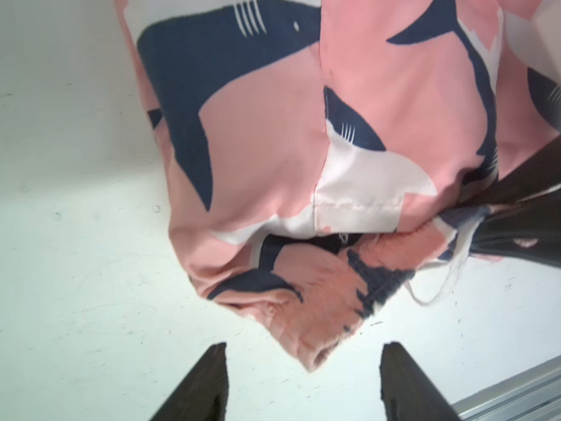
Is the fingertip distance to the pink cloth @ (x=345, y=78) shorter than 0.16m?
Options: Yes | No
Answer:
Yes
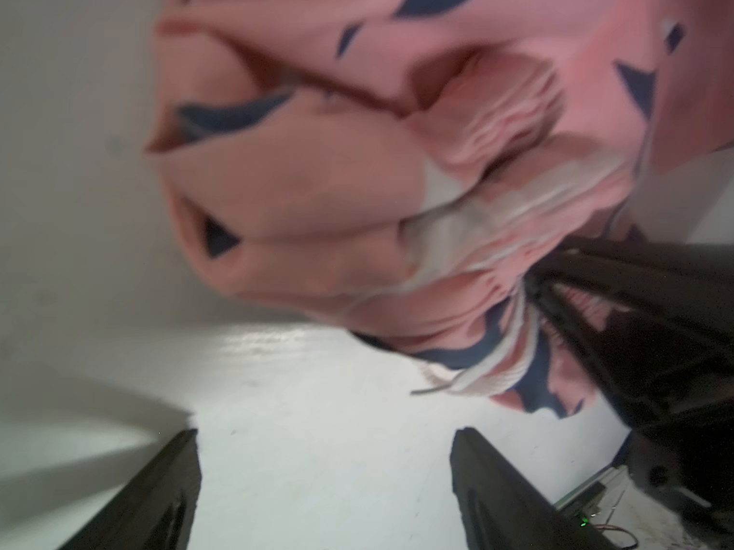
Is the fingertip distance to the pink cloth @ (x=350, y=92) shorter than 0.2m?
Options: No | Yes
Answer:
Yes
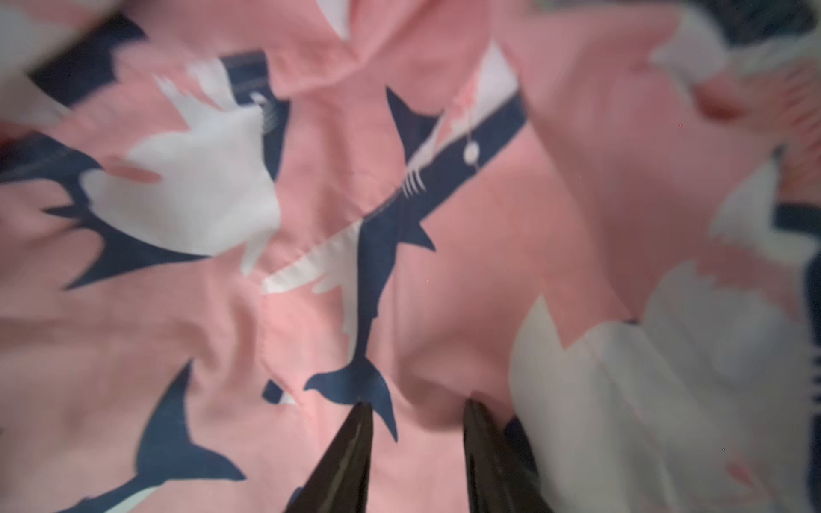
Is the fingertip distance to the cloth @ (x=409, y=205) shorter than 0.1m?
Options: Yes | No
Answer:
Yes
